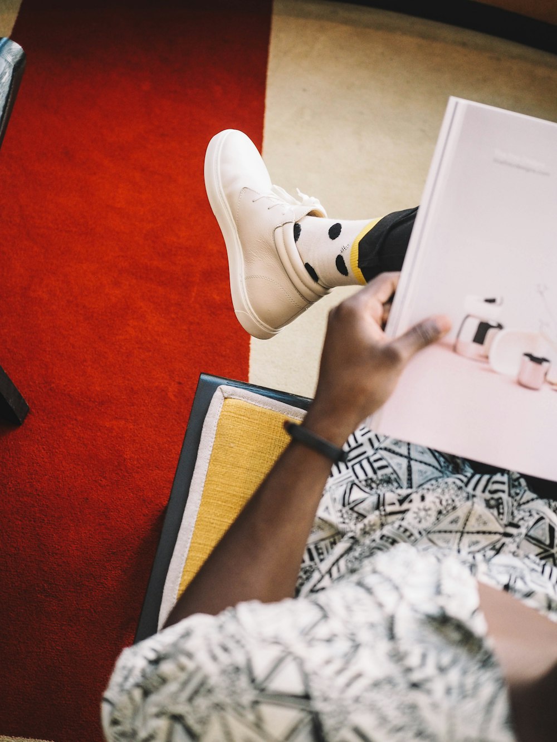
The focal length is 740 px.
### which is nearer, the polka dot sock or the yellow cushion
Weighing the polka dot sock against the yellow cushion for camera distance, the nearer is the yellow cushion.

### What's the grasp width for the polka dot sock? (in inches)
To fit around the polka dot sock, the fingers should spread 4.2 in.

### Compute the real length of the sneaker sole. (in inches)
Taking its longest dimension, the sneaker sole measures about 11.0 in.

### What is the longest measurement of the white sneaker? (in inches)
The maximum extent of the white sneaker is roughly 10.8 in.

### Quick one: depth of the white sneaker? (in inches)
The white sneaker sits 38.3 in from the camera.

